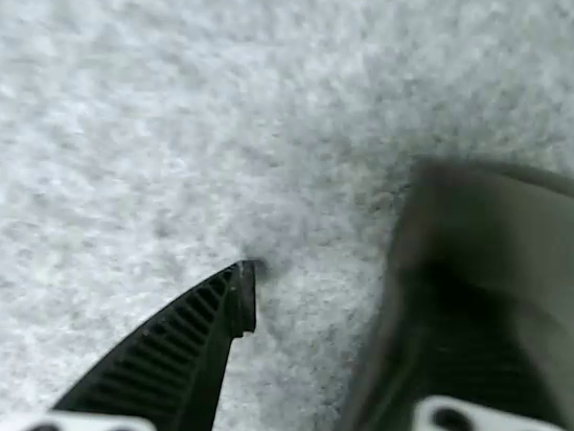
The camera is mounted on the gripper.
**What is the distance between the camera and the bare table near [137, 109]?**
About 112 mm

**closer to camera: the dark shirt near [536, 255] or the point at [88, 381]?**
The point at [88, 381]

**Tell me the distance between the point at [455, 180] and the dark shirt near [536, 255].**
About 28 mm

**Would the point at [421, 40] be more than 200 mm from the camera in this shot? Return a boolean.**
False

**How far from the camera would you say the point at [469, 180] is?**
About 118 mm

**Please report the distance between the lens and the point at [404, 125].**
About 115 mm

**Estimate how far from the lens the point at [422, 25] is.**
About 104 mm

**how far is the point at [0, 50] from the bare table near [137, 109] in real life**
About 31 mm

